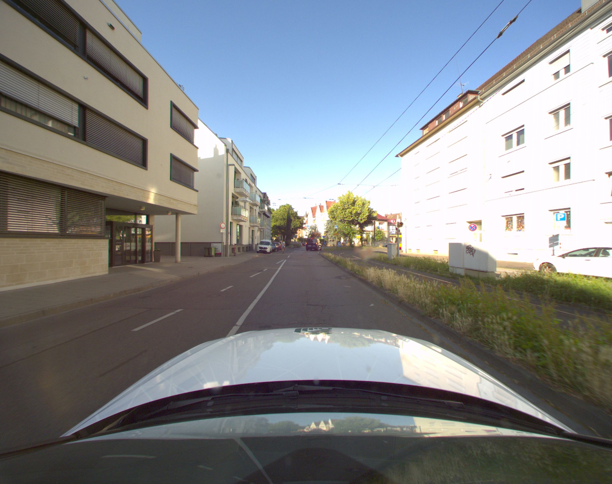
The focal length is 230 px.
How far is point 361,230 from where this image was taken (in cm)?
5227

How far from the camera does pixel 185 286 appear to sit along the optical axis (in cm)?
833

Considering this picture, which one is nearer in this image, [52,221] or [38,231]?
[38,231]

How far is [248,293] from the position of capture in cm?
702

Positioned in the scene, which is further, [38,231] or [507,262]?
[507,262]

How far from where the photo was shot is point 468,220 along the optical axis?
66.7 feet

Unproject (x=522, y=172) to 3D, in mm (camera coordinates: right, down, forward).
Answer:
(14844, -4696, 16024)

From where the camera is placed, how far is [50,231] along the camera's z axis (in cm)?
772

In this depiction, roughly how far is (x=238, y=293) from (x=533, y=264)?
13641mm

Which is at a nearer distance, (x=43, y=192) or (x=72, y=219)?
(x=43, y=192)

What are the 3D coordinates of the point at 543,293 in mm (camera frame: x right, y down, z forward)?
(6405, 1440, 6282)

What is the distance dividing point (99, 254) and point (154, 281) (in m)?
3.11

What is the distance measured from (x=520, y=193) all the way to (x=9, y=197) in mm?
25215

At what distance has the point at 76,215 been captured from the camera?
869 cm

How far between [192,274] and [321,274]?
608cm

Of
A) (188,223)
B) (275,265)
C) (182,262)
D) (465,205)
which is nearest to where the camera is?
(275,265)

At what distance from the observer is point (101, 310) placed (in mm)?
5626

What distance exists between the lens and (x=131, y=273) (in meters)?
10.7

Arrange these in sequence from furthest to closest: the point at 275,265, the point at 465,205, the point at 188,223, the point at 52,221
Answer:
the point at 188,223 → the point at 465,205 → the point at 275,265 → the point at 52,221

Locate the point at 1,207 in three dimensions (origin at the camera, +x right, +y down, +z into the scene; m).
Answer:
(-8.87, -0.93, 6.58)

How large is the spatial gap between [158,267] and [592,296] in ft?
55.8

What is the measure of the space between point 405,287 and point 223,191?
19.8 m

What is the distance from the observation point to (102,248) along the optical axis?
9729mm
